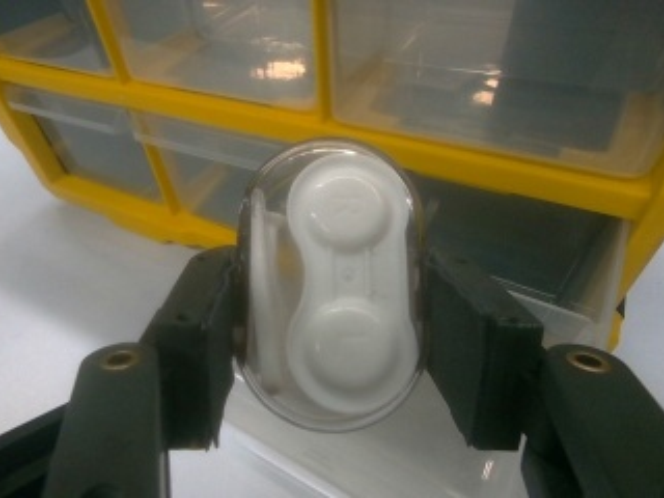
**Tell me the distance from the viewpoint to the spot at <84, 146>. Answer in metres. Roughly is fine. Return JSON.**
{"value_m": 0.30}

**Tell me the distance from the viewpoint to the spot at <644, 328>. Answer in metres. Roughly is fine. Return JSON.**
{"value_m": 0.26}

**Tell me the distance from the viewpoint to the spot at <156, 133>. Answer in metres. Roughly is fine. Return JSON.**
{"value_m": 0.24}

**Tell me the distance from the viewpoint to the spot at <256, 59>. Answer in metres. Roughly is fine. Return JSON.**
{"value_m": 0.19}

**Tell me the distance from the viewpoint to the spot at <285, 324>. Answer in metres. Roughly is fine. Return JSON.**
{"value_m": 0.08}

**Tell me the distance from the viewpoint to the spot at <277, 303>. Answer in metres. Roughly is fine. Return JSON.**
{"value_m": 0.08}

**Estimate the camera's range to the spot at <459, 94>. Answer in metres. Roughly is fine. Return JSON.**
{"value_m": 0.16}

